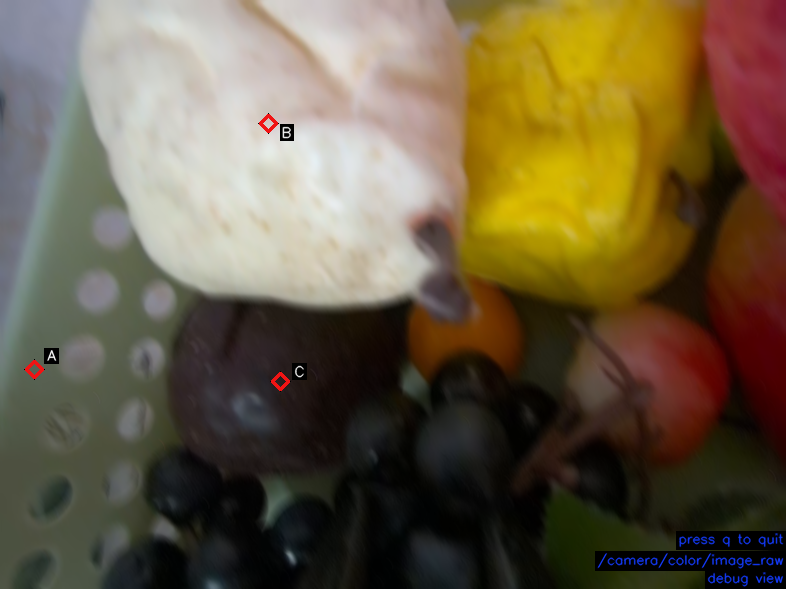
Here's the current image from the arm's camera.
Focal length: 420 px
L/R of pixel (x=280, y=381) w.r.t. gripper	Left.
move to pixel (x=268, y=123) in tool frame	Left: 1.9 cm, up: 7.9 cm, back: 0.5 cm.
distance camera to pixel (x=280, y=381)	9.2 cm.
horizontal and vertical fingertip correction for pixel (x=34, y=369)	Left: 8.4 cm, up: 2.8 cm.
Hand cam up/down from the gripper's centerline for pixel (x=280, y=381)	Up.
